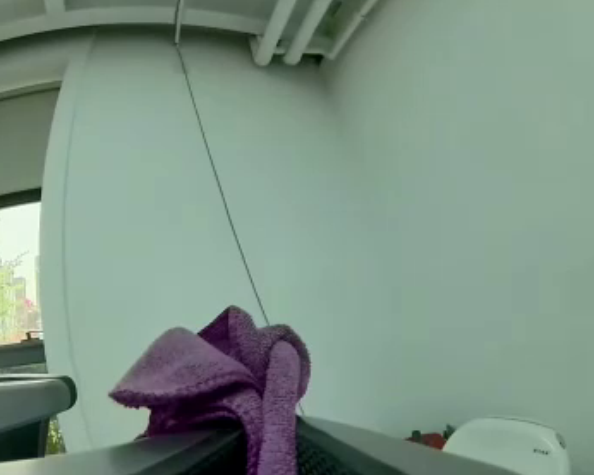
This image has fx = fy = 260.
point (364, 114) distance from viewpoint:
57.8 inches
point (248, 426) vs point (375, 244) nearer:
point (248, 426)
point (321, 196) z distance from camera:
52.9 inches
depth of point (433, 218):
44.7 inches
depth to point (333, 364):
41.2 inches
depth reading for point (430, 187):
45.2 inches
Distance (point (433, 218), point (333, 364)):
31.2 inches
